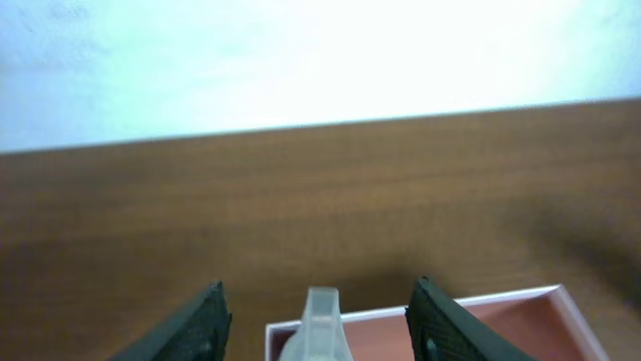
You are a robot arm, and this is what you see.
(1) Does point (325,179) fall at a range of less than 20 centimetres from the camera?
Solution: No
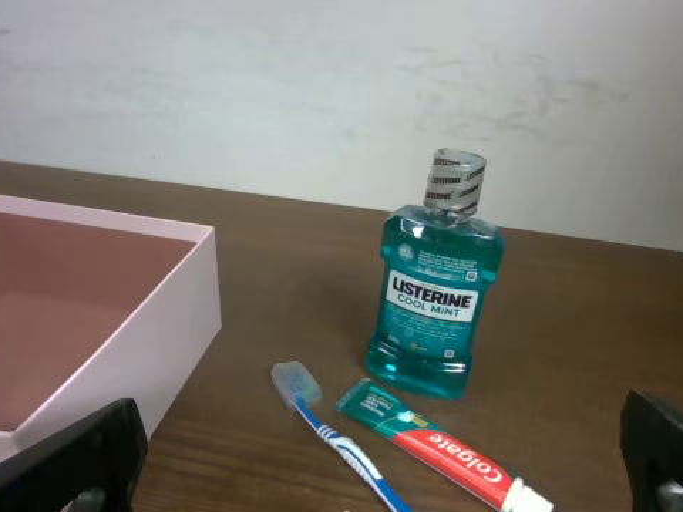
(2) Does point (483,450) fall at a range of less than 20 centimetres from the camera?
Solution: No
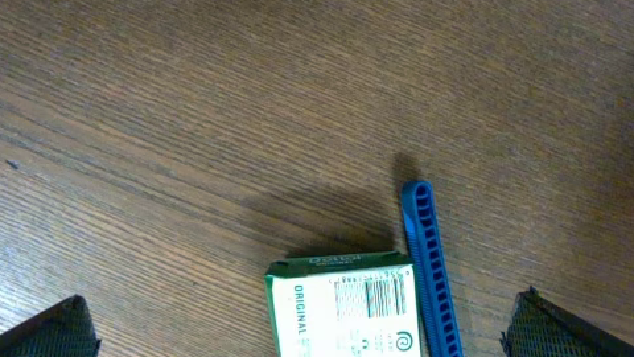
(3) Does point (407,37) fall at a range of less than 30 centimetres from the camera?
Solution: Yes
